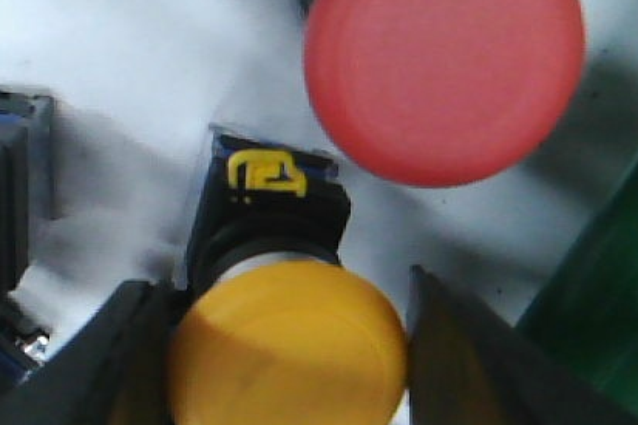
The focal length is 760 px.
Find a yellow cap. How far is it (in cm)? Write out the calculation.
Pixel: (289, 362)
Edge pixels: (169, 370), (405, 370)
Span in the image = 405 − 169 = 236 px
Physical span ≈ 3.7 cm
Depth = focal length × physical span / span in the image = 760 × 3.7 / 236 = 11.9 cm
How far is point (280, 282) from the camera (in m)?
0.12
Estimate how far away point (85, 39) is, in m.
0.17
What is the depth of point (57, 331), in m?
0.20
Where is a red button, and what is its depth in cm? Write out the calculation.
Pixel: (447, 44)
Edge pixels: (306, 47), (584, 47)
Span in the image = 584 − 306 = 278 px
Physical span ≈ 3.8 cm
Depth = focal length × physical span / span in the image = 760 × 3.8 / 278 = 10.4 cm
